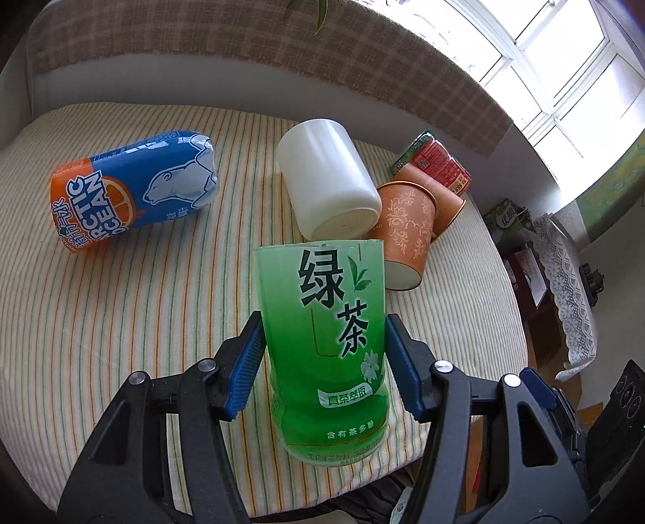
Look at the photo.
* **camera-to-surface at column 286, row 350 distance:** 9.7 cm.
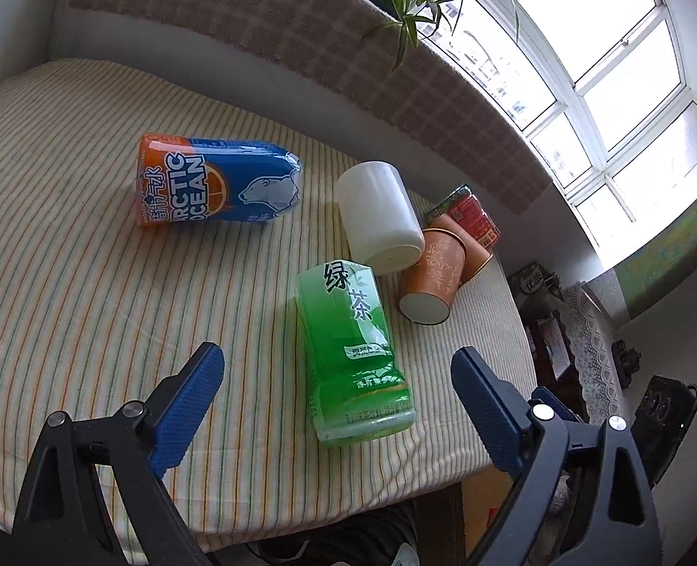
* **camera-to-surface at column 210, row 106 distance:** 28.7 cm.
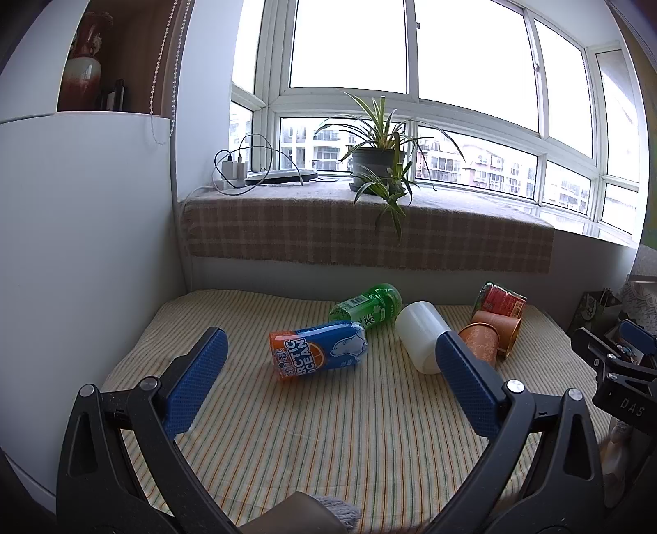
* **camera-to-surface at column 354, row 79 distance:** 102.6 cm.
